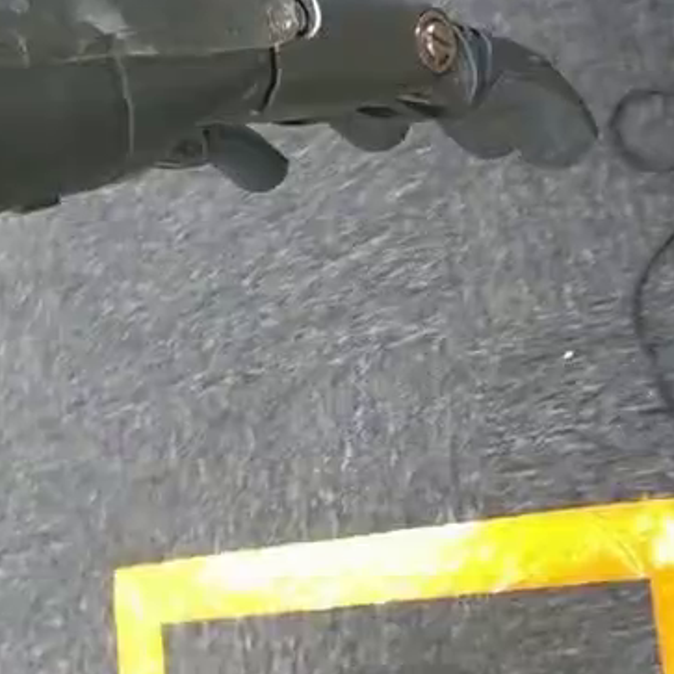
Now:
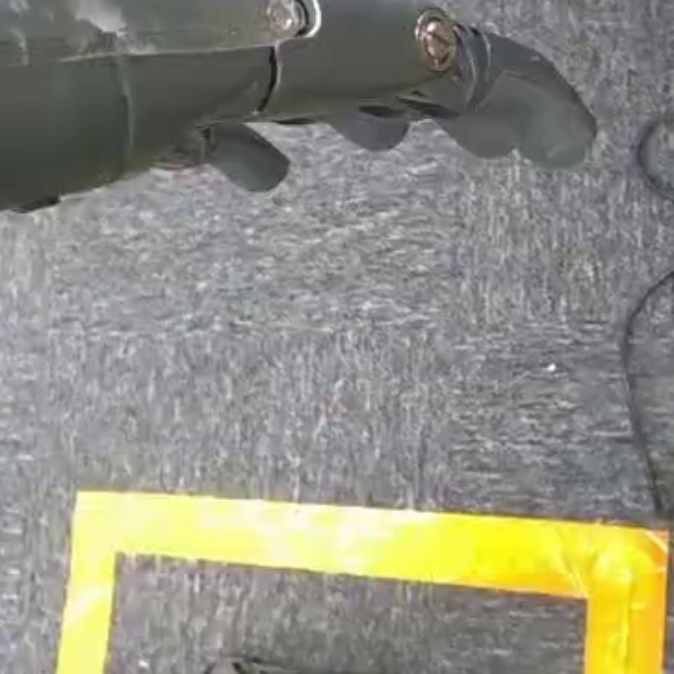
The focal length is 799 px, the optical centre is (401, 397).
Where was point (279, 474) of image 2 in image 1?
[314, 514]
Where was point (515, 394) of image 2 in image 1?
[537, 387]
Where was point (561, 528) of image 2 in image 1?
[609, 511]
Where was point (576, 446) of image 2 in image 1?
[608, 427]
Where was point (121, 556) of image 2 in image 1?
[167, 627]
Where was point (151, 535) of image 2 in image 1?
[195, 600]
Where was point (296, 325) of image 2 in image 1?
[307, 363]
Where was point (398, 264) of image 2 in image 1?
[398, 284]
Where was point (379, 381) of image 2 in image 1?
[399, 402]
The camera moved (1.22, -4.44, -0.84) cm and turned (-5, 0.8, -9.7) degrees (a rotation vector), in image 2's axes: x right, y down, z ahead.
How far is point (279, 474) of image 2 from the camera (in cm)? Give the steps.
Same point in image 1: (314, 514)
Lens distortion: small
With the camera's turn undone = (314, 514) rotated by (5, -0.8, 9.7) degrees = (291, 427)
Parallax in y = 427 - 474 = -47 px
Pixels from centre = 427 - 397 = 30 px
Depth = (focal length * move down - pixels from centre * move ahead) / parallax = (799 * (-4.44) - 30 * (-0.84)) / (-47) = (-3547.56 - (-25.2)) / (-47) = -3522.36 / (-47) = 74.9 cm
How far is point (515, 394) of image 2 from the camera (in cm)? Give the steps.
Same point in image 1: (537, 387)
Lens distortion: small
With the camera's turn undone = (537, 387) rotated by (5, -0.8, 9.7) degrees = (532, 340)
Parallax in y = 340 - 394 = -54 px
Pixels from centre = 340 - 397 = -57 px
Depth = (focal length * move down - pixels from centre * move ahead) / parallax = (799 * (-4.44) - (-57) * (-0.84)) / (-54) = (-3547.56 - 47.88) / (-54) = -3595.44 / (-54) = 66.6 cm
